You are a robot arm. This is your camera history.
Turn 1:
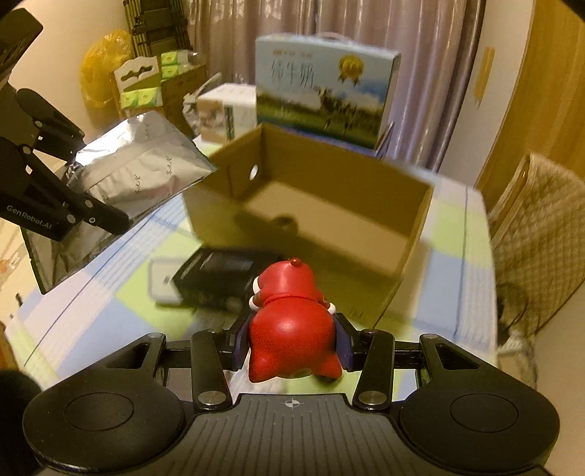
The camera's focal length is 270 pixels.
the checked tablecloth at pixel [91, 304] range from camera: 361 mm
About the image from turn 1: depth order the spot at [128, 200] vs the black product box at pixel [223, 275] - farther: the black product box at pixel [223, 275]
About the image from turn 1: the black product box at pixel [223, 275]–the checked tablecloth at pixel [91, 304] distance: 260 mm
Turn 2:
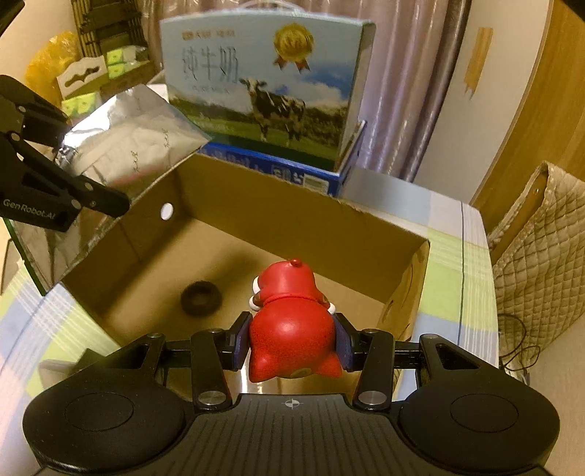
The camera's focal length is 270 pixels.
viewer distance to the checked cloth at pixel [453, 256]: 399 mm
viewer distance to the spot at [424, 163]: 1139 mm
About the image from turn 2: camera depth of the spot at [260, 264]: 362 mm
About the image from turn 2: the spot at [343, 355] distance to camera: 104 mm
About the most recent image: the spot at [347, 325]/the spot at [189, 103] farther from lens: the spot at [189, 103]
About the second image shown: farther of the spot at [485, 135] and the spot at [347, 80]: the spot at [485, 135]
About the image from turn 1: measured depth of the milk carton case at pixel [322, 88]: 451 mm
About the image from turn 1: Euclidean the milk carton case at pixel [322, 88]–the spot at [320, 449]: 541 mm
